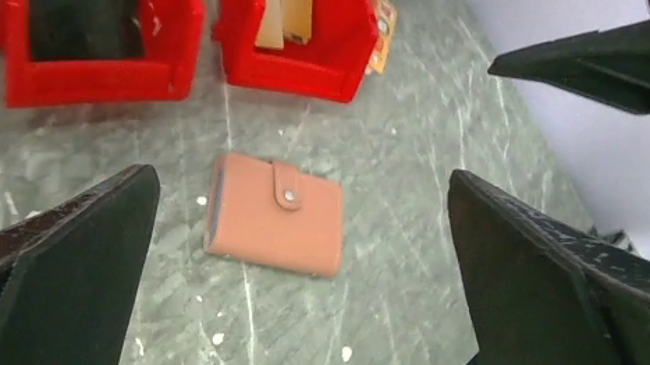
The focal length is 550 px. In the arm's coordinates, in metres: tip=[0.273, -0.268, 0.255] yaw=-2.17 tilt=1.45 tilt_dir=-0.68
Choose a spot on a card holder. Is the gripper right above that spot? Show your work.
Card holder: at (274, 216)
Where the gripper would land: (87, 321)
Offset right in the picture ~ 0.112 m
Offset up in the picture ~ 0.084 m
Picture right, in the arm's axes = (cos(yaw), sin(yaw)) = (cos(-2.17), sin(-2.17)) = (-0.564, -0.826)
Picture up, in the arm's axes = (-sin(yaw), cos(yaw)) = (0.826, -0.564)
Move = offset right * picture right + offset up * picture up = 0.112 * (-0.564, -0.826) + 0.084 * (0.826, -0.564) = (0.006, -0.140) m
Target = tip + move = (0.273, -0.268) + (0.006, -0.140) = (0.279, -0.408) m
Length of the move = sqrt(0.006**2 + (-0.140)**2) = 0.140 m
Lined up (within 0.02 m)? 0.140 >= 0.02, so no
